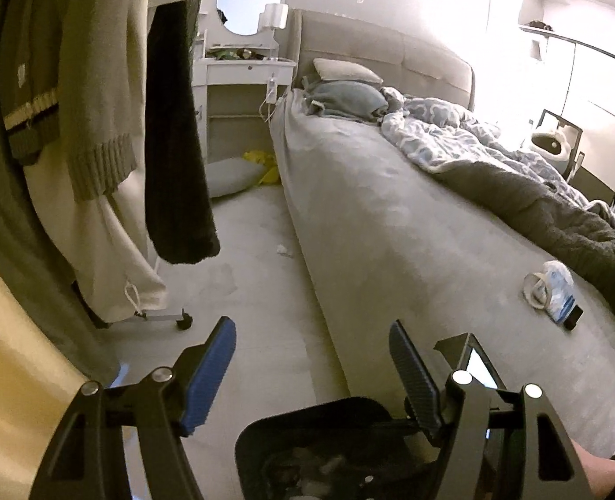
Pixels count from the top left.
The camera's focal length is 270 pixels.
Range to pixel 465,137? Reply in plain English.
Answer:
About 105.1 cm from the camera.
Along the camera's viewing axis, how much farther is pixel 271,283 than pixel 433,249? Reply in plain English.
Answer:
My estimate is 48.3 cm.
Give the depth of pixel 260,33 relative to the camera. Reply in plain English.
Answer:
Its depth is about 126.8 cm.
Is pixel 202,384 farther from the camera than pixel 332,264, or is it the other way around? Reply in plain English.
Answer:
Pixel 332,264 is more distant.
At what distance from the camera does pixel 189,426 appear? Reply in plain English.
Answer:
It's about 6.1 cm away.
